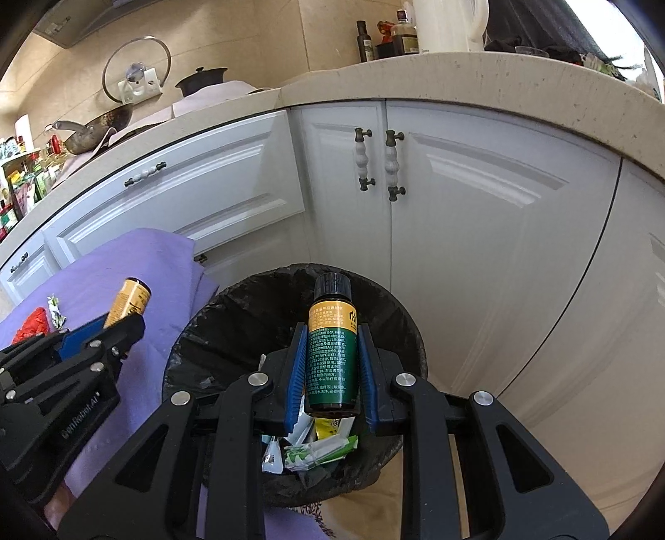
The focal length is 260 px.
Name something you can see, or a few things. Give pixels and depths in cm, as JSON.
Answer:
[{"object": "green-labelled bottle", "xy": [331, 357], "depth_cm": 10.1}, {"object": "black-lined bin", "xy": [399, 332], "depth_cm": 23.4}]

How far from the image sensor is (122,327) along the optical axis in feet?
0.35

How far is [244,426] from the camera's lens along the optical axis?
0.06m

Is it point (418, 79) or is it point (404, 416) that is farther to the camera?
point (418, 79)

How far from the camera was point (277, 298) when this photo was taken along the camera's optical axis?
33.5 centimetres

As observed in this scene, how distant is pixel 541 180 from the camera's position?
0.609 ft

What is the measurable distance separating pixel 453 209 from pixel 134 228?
703 millimetres

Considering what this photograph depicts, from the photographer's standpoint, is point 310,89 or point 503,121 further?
point 310,89

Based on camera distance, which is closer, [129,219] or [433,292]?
[433,292]

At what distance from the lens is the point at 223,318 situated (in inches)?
12.15

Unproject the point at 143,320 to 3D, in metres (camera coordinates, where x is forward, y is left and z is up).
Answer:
(0.129, 0.122, -0.034)

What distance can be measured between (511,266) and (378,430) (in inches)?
11.57

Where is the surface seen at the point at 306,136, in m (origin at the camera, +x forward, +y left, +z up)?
(0.611, 0.071, 0.345)

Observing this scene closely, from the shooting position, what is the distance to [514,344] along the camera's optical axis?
0.29 meters

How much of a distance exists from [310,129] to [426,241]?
40.7cm

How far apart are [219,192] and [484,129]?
0.60 meters

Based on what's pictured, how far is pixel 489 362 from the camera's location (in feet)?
1.16

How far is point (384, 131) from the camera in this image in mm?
362
